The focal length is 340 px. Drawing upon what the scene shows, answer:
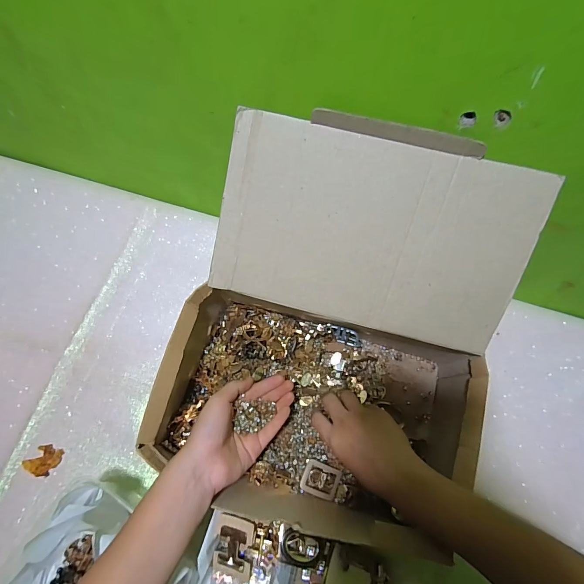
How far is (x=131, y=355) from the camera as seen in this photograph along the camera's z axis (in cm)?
46.3

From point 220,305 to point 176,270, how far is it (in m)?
0.100

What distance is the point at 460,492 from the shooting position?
0.928ft

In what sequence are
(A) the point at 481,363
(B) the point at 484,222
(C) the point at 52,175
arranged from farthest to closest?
(C) the point at 52,175 > (A) the point at 481,363 > (B) the point at 484,222

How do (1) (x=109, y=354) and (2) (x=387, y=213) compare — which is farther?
(1) (x=109, y=354)

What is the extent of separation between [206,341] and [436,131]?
1.183ft

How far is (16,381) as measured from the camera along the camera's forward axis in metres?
0.441

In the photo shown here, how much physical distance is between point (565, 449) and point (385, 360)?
0.243m

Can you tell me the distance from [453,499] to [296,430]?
0.630 ft

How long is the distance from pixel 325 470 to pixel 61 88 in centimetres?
55.3

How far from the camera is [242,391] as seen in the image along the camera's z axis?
0.370 metres

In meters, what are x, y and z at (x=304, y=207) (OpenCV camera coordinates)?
(0.014, -0.089, 0.353)

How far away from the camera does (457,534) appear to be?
275 millimetres

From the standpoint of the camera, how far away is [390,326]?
1.229ft

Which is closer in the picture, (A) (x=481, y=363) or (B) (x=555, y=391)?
(A) (x=481, y=363)

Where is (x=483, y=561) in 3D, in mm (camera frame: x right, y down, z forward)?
(150, 211, 262)

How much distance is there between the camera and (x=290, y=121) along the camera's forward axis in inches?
13.01

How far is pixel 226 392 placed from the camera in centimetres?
35.2

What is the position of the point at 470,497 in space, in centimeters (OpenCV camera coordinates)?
(14.8, 17.0, 27.8)

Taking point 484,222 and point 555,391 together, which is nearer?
point 484,222

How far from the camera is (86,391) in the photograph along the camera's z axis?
1.460ft

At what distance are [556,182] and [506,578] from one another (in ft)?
1.075

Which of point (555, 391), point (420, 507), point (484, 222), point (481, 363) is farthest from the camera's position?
point (555, 391)
